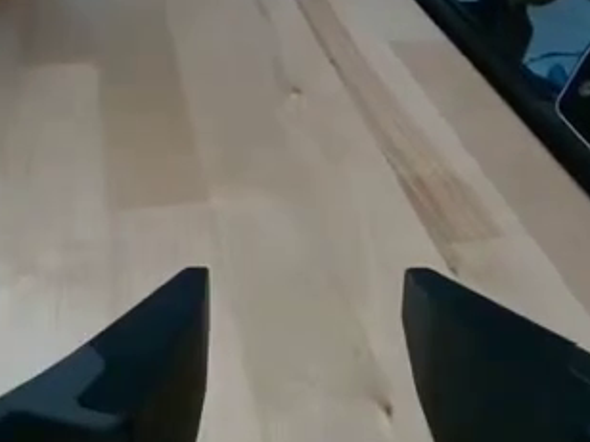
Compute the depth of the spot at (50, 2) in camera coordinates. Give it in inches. roughly 15.7 in
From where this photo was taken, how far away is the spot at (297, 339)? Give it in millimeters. roughly 233 mm
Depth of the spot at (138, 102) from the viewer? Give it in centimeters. roughly 32.8 cm
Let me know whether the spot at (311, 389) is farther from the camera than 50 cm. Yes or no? no
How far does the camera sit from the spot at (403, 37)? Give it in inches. roughly 16.2 in
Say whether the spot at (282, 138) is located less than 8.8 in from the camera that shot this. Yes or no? no
